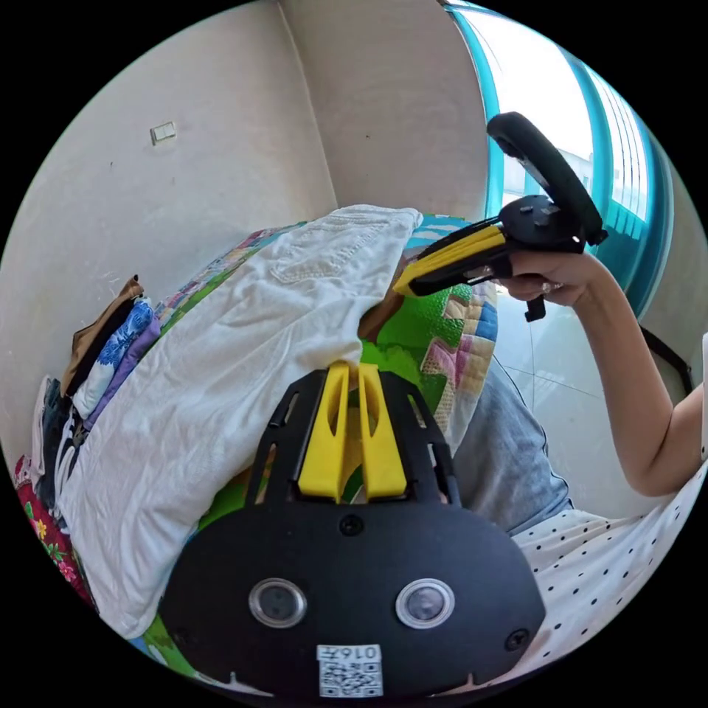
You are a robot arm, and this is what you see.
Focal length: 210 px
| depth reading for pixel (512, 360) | 124 cm |
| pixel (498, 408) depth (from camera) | 39 cm |
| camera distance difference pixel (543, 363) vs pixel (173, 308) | 38 cm |
